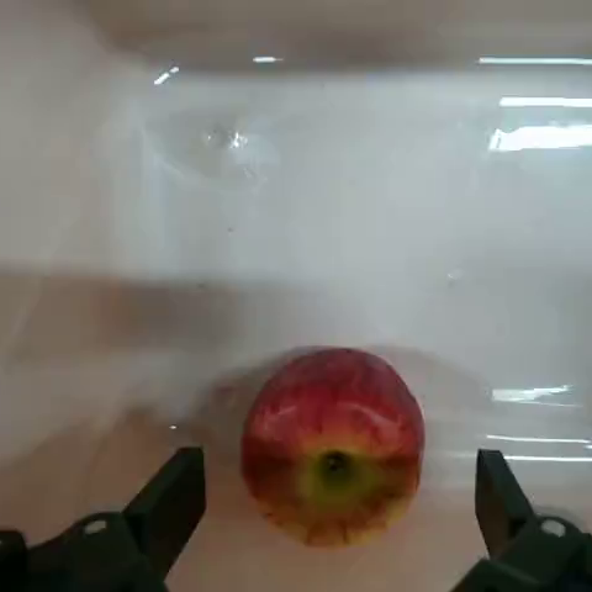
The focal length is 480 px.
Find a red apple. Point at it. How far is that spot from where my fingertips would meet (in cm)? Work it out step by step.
Where the fingertips would meet: pixel (343, 458), depth ~ 15.6 cm
Red apple: pixel (334, 426), depth ~ 15.7 cm
Ahead = object depth - fingertip depth = 15.7 - 15.6 = 0.1 cm
Right of the fingertips ~ -0.3 cm
Down from the fingertips ~ -1.0 cm
Distance = sqrt(ahead**2 + right**2 + down**2) = sqrt(0.1**2 + (-0.3)**2 + (-1.0)**2) = 1.0 cm
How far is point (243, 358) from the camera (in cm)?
21.7
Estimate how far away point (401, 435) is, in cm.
16.1
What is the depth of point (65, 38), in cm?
19.5
